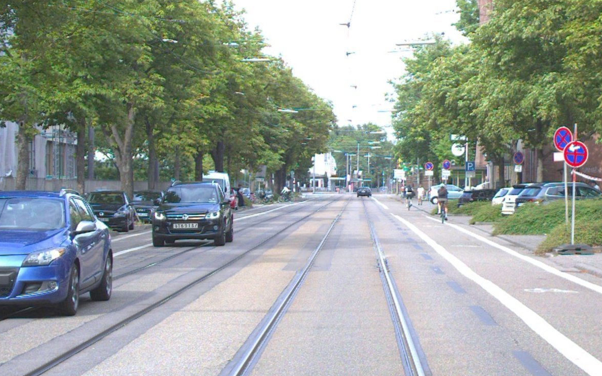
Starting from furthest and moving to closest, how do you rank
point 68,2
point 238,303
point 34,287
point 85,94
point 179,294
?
point 85,94 > point 68,2 > point 179,294 > point 238,303 > point 34,287

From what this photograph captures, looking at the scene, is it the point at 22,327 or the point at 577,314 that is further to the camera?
the point at 577,314

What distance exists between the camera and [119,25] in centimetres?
4794

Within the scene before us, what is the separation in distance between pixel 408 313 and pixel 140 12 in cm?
3689

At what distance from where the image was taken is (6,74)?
45.7 metres

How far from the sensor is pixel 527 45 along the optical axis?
2729 inches

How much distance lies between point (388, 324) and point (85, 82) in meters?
37.4

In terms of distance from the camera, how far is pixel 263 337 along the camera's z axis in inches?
688

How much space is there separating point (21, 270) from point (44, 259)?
0.97 ft

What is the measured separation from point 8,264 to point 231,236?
2507cm

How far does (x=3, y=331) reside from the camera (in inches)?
707

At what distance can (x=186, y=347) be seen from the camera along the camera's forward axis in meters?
16.3

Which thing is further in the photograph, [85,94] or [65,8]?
[85,94]

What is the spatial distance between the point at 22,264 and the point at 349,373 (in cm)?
702

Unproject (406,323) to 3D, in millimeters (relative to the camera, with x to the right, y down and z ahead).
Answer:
(1169, 1497, 19421)

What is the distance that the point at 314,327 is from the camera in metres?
18.8

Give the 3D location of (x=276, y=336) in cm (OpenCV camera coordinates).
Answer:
(-26, 150, 1784)

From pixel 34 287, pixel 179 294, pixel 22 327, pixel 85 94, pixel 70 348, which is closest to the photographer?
pixel 70 348

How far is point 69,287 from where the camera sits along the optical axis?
20.4 metres

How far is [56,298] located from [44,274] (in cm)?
34

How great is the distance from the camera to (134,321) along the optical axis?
19615mm

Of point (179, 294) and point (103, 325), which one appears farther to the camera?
point (179, 294)

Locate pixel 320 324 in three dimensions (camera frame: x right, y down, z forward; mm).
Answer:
(210, 1477, 19016)
